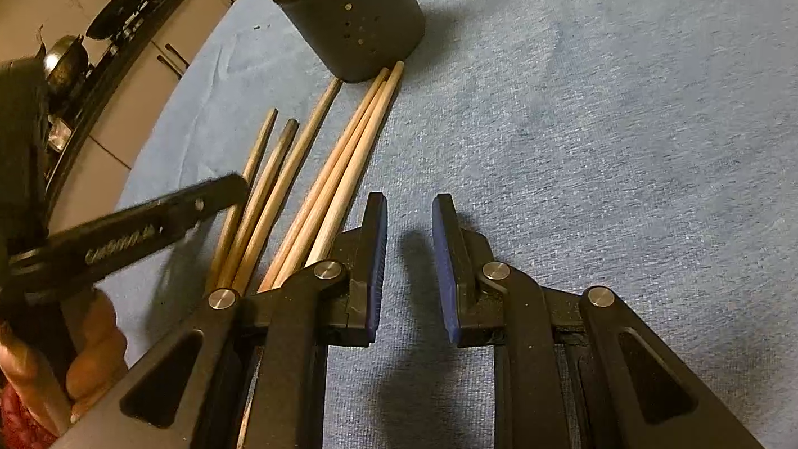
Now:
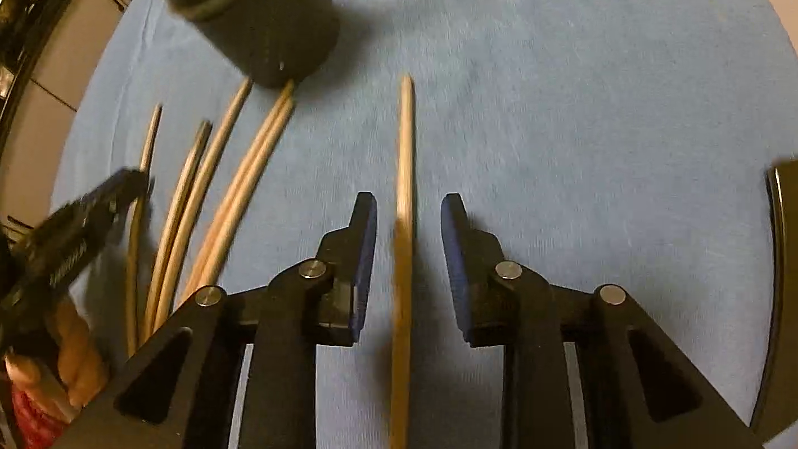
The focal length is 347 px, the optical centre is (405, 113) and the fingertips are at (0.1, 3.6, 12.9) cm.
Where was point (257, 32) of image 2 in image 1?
[352, 10]
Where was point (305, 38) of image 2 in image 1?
[397, 20]
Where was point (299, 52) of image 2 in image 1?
[392, 36]
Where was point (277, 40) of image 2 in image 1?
[371, 19]
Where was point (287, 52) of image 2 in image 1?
[381, 34]
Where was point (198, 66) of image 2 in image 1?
[280, 83]
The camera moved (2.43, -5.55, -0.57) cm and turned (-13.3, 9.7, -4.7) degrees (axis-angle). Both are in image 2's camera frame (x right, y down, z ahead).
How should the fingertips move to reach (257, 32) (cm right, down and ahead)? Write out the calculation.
Same point in image 1: (352, 10)
Lens distortion: small
Corrected for the turn = (352, 10) rotated by (13.3, -9.7, 4.7) degrees = (294, -100)
Shift in y = -100 − 32 = -132 px
Pixels from centre = -100 − 113 = -213 px
Depth = (focal length × move down − pixels from centre × move ahead) / shift = (347 × (-5.55) − (-213) × (-0.57)) / (-132) = (-1925.85 − 121.41) / (-132) = -2047.26 / (-132) = 15.5 cm
Right of the camera ≈ -7.2 cm
Down from the camera ≈ -4.0 cm
From the fingertips = (right, down, depth) − fingertips = (-7.2, -4.0, 15.5) − (0.1, 3.6, 12.9) = (-7.3, -7.6, 2.6) cm
Between the fingers? no
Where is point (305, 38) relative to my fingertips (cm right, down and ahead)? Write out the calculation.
Same point in image 1: (397, 20)
Lens distortion: small
Corrected for the turn = (397, 20) rotated by (13.3, -9.7, 4.7) degrees = (346, -80)
Shift in y = -80 − 38 = -118 px
Pixels from centre = -80 − 113 = -193 px
Depth = (focal length × move down − pixels from centre × move ahead) / shift = (347 × (-5.55) − (-193) × (-0.57)) / (-118) = (-1925.85 − 110.01) / (-118) = -2035.86 / (-118) = 17.3 cm
Right of the camera ≈ -5.2 cm
Down from the camera ≈ -3.9 cm
From the fingertips = (right, down, depth) − fingertips = (-5.2, -3.9, 17.3) − (0.1, 3.6, 12.9) = (-5.3, -7.5, 4.4) cm
Between the fingers? no
